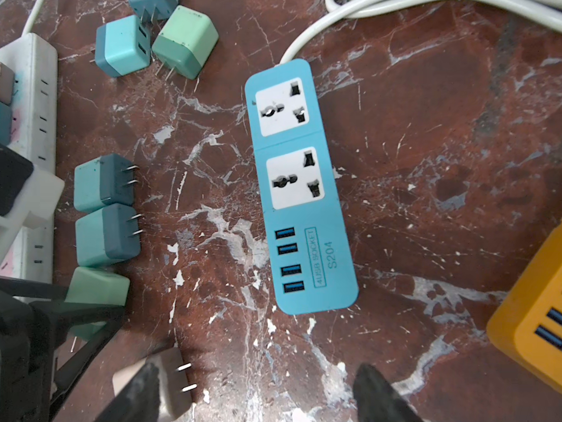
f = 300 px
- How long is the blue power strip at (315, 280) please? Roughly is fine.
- 6 inches.
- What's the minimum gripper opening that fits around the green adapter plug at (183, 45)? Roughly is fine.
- 2 inches.
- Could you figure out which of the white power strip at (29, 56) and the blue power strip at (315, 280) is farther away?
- The white power strip.
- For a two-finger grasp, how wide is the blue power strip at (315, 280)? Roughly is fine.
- 2 inches.
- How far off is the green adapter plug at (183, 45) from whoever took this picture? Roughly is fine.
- 10 inches.
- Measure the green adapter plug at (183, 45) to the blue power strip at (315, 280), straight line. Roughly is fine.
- 8 inches.
